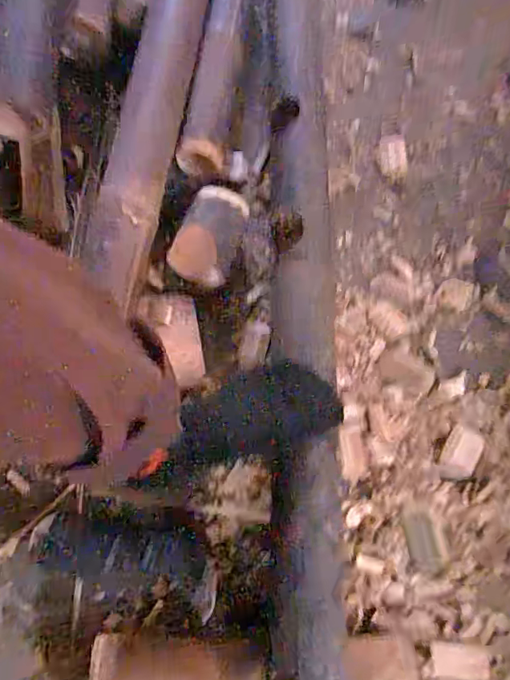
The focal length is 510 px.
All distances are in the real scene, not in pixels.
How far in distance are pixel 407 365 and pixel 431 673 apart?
31.5 centimetres

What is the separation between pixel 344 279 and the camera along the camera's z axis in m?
0.618

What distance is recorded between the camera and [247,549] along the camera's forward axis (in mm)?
540

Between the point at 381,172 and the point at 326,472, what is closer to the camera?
the point at 326,472

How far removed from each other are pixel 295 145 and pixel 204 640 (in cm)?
57.7

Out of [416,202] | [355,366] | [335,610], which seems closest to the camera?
[335,610]

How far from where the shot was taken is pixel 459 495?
1.847 ft

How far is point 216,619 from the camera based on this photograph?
20.45 inches

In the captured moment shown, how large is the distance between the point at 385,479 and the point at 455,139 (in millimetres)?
456

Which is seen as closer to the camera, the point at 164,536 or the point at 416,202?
the point at 164,536

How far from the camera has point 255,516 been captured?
1.791 feet

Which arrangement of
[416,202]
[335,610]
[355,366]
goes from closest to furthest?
[335,610]
[355,366]
[416,202]

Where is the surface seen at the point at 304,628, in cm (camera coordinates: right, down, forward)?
(5.0, 29.1, 51.2)

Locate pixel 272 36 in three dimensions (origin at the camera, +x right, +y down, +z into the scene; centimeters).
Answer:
(2.2, -38.3, 64.1)

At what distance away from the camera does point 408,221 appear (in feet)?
2.133

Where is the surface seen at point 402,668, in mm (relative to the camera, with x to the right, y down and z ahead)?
(147, 325, 503)

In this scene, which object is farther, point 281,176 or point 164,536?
point 281,176

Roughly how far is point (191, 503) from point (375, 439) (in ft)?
0.709

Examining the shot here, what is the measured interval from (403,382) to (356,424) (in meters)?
0.081

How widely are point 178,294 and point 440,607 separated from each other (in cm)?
43.7

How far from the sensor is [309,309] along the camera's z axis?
0.603 metres

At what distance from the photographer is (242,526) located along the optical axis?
0.545m

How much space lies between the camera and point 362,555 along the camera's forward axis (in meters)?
0.536
